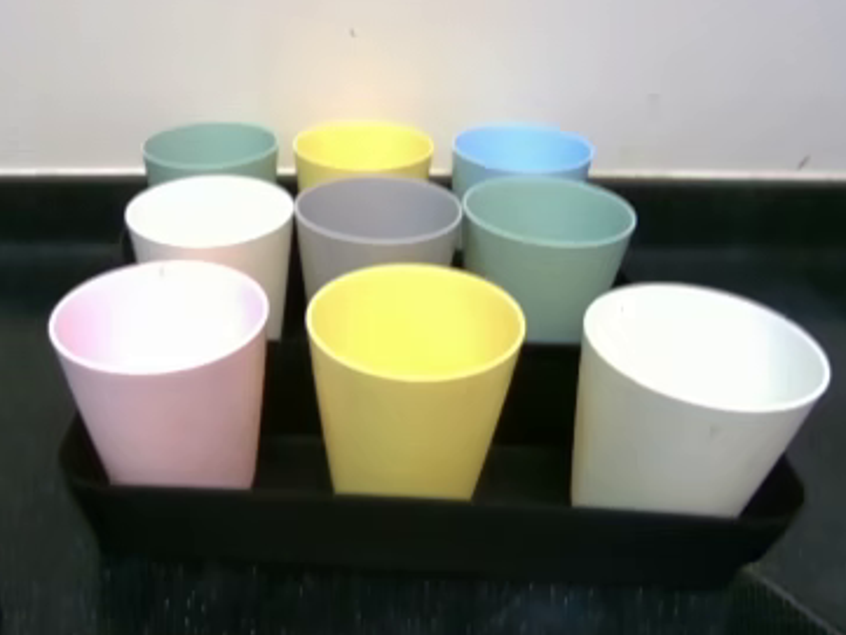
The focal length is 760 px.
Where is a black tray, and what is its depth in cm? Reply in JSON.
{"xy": [514, 533], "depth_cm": 26.9}
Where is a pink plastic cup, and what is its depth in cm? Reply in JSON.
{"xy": [155, 326], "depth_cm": 31.1}
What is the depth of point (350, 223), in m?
0.39
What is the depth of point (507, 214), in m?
0.37
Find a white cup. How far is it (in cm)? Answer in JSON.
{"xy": [701, 369], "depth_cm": 28.4}
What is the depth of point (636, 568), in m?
0.28
